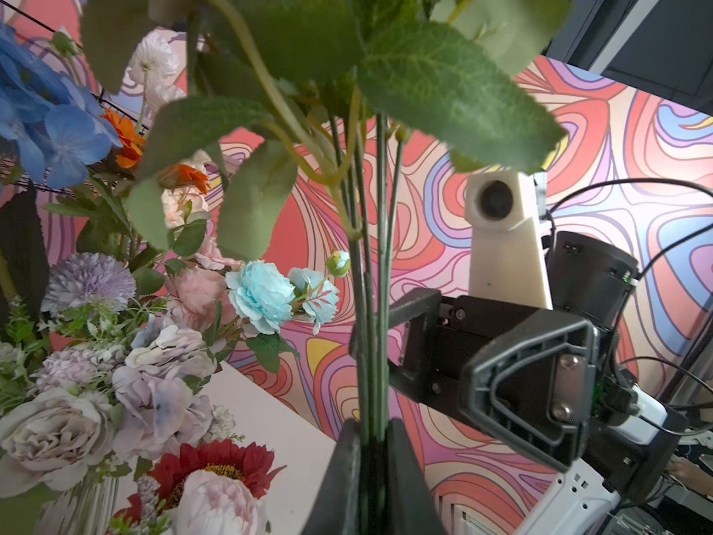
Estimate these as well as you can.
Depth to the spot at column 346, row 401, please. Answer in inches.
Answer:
Maybe 31.2 in.
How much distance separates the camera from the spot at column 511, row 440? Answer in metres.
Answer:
0.126 m from the camera.
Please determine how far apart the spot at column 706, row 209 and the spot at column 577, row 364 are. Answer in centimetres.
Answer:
73.0 cm or so.
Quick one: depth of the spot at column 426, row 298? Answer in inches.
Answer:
7.5 in.
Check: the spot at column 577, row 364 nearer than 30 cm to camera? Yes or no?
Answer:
Yes.
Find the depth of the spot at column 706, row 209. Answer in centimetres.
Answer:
56.3 cm, roughly.
